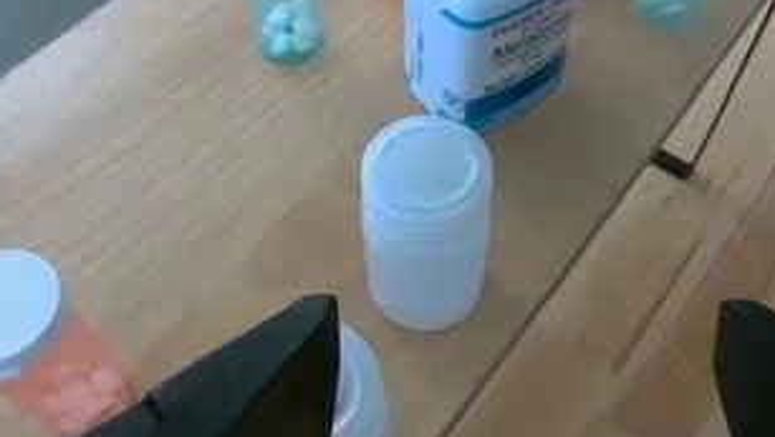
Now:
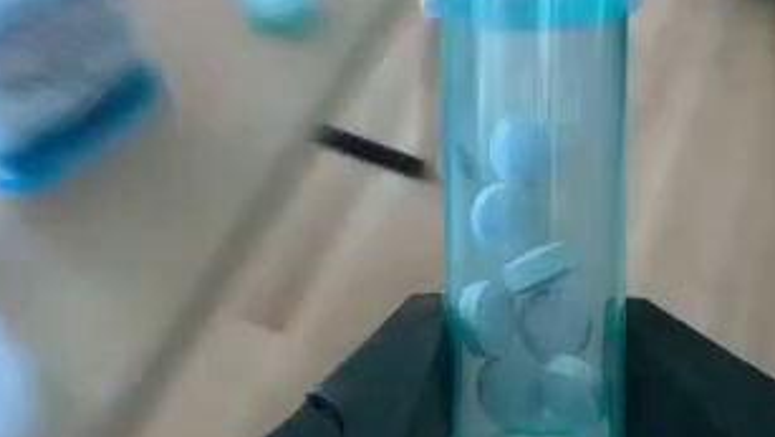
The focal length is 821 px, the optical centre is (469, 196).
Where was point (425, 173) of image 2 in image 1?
[692, 177]
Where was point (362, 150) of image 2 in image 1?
hidden
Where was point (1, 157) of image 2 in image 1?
[467, 106]
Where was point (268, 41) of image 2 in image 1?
[641, 44]
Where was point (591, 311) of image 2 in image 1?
moved
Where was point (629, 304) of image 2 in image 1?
on the gripper
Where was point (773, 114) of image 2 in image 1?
out of view
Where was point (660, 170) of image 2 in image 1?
out of view
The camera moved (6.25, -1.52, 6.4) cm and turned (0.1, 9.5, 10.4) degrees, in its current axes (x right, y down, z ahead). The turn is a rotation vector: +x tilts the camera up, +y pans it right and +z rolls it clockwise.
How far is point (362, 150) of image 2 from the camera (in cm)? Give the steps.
Match in image 1: hidden, so can't triangulate
Depth by eye: about 40.9 cm
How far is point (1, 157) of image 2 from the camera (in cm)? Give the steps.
Match in image 1: (467, 106)
Lens distortion: small
Without the rotation = (467, 106) rotated by (-0.1, -9.5, -10.4) degrees = (314, 120)
Parallax in x = 314 - 1 = 313 px
Pixels from centre = 314 - 469 = -155 px
Depth = (focal length * move right - pixels from centre * move ahead) / parallax = (821 * 6.25 - (-155) * 6.4) / 313 = (5131.25 - (-992)) / 313 = 6123.25 / 313 = 19.6 cm
